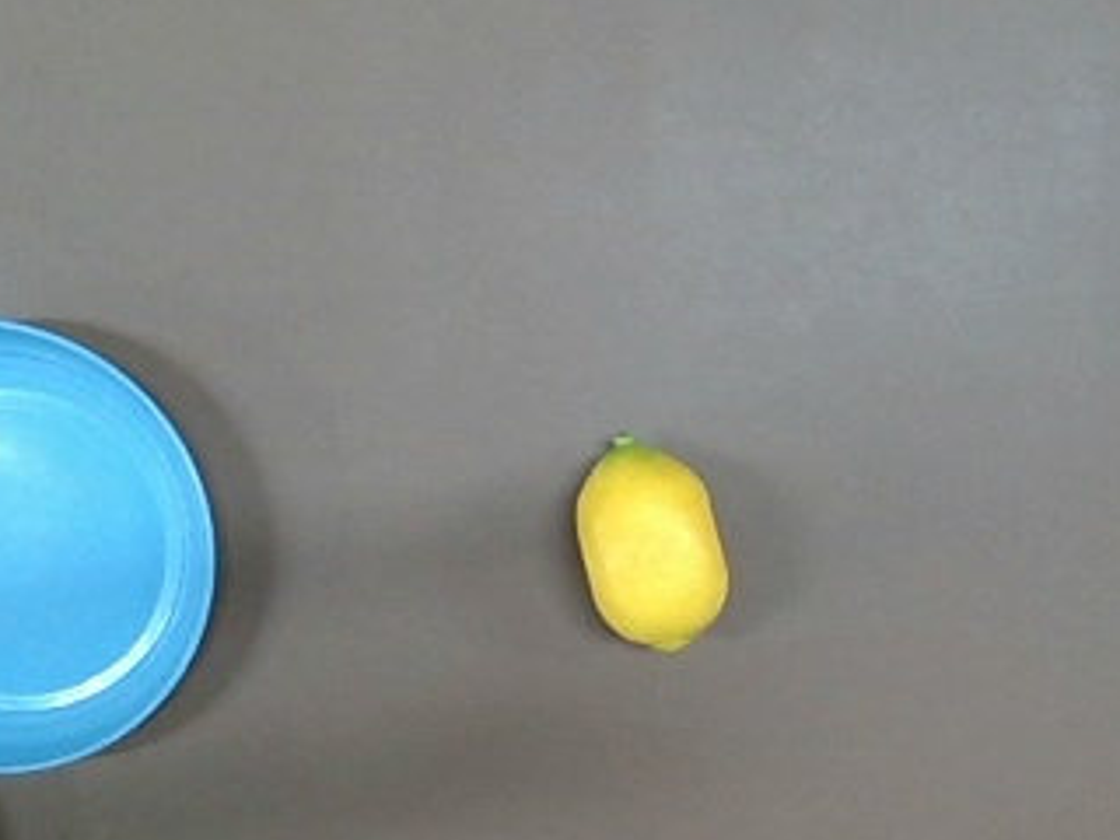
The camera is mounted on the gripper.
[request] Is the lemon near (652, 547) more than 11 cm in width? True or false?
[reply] False
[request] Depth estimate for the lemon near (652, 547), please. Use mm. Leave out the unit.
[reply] 553
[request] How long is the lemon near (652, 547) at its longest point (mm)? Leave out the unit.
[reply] 92
